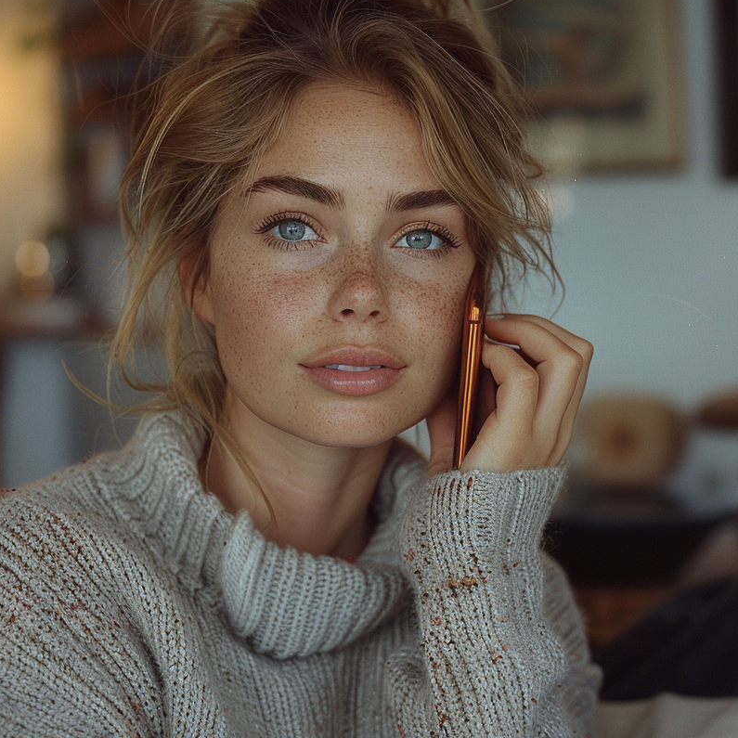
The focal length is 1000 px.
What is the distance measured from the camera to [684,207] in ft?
10.2

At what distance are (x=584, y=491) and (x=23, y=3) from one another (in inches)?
75.8

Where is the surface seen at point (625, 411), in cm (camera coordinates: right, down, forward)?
(76, 13, 298)

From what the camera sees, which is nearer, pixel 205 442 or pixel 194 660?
pixel 194 660

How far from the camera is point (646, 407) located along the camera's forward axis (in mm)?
2964

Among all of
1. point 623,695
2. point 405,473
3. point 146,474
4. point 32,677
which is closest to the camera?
point 32,677

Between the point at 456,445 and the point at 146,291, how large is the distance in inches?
12.2

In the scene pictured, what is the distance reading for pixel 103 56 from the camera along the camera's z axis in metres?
1.02

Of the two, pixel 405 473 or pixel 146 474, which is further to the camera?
pixel 405 473

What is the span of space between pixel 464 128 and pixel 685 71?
2.52 metres

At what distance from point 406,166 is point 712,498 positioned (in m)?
2.46

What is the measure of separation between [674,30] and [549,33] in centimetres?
42

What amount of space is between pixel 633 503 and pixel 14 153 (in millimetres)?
1896

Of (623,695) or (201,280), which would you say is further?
(623,695)

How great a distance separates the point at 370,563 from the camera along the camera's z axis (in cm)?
95

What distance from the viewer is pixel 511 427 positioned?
2.73ft

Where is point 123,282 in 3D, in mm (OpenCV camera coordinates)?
(-242, -85, 991)

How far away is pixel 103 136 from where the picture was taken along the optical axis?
2.72 m

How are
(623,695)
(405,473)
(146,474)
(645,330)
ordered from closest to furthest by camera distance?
(146,474) < (405,473) < (623,695) < (645,330)

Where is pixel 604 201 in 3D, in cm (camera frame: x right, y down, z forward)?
(73, -52, 310)

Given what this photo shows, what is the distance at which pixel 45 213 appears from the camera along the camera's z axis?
269 centimetres

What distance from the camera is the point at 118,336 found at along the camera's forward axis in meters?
0.89

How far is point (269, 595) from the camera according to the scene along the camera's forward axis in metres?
0.84
